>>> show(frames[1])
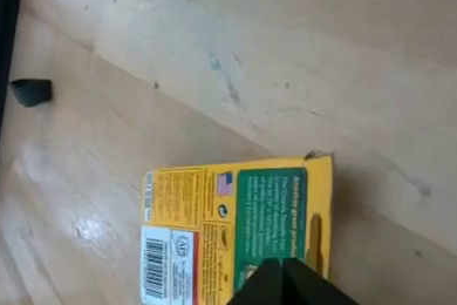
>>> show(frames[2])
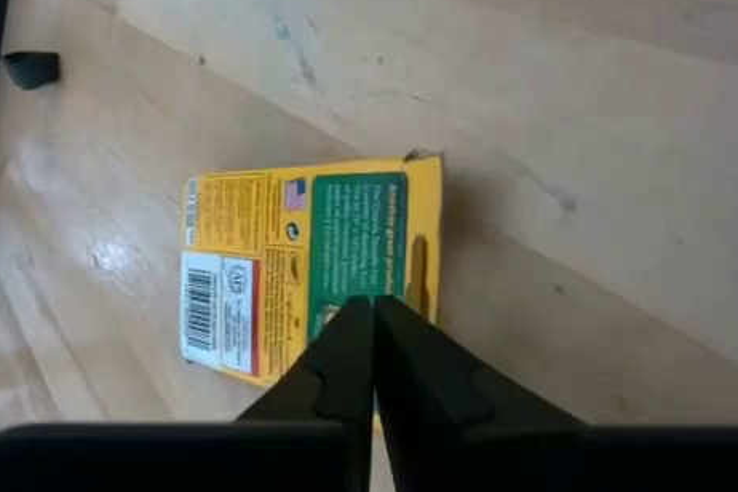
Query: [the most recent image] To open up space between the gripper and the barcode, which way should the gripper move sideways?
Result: right
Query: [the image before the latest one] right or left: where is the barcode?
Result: left
